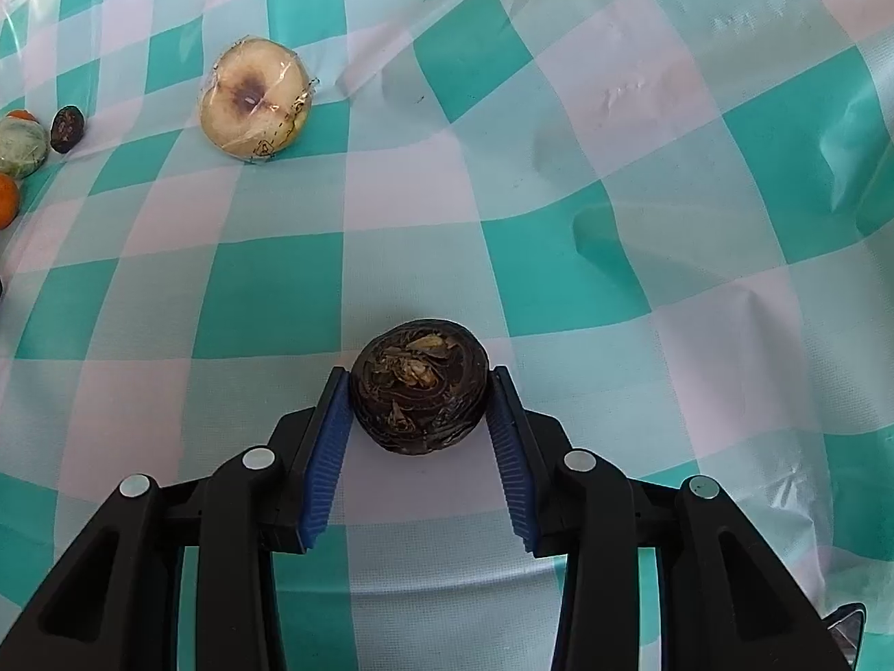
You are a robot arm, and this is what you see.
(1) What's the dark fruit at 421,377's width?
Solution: 1.4 inches
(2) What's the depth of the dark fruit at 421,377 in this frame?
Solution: 4.2 inches
